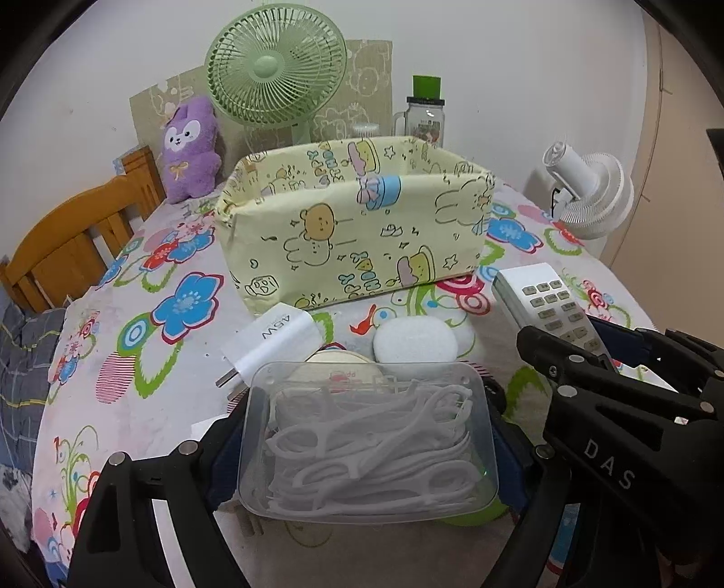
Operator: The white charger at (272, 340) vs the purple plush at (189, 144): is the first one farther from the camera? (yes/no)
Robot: no
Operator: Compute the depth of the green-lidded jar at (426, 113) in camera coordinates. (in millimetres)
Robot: Maybe 399 millimetres.
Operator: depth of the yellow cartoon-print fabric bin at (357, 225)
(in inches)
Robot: Its depth is about 6.7 inches.
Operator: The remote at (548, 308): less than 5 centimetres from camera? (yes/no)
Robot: no
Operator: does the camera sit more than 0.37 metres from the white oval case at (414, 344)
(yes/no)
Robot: no
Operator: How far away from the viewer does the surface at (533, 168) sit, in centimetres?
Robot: 65.0 centimetres from the camera.
